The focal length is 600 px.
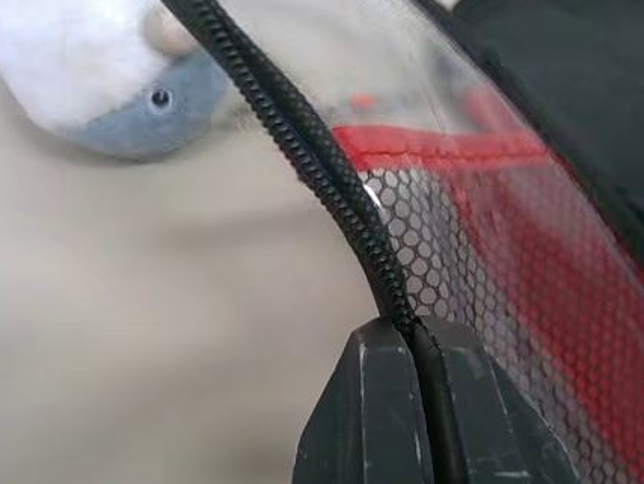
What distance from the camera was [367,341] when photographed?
0.255 feet

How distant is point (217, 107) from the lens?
0.704 feet

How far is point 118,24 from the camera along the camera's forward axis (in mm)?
196

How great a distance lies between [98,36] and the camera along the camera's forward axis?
197 mm

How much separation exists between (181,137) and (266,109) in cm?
13.7

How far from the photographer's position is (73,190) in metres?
0.212

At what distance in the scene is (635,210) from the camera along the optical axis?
0.713ft

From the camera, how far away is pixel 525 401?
71mm

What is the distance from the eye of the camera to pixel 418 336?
82mm

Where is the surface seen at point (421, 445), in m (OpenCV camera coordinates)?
(0.011, 0.022, 0.063)

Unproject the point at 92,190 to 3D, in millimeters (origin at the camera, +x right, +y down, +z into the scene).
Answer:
(-79, -18, 213)

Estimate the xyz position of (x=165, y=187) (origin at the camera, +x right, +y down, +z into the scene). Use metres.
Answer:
(-0.055, -0.019, 0.215)

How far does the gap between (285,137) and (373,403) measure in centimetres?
3.9

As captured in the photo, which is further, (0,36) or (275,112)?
(0,36)

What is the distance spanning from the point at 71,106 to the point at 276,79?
5.69 inches

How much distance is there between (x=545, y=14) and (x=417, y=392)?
28.6 centimetres

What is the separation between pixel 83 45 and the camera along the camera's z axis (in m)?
0.199

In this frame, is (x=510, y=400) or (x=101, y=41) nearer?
(x=510, y=400)

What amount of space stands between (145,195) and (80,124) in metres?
0.031
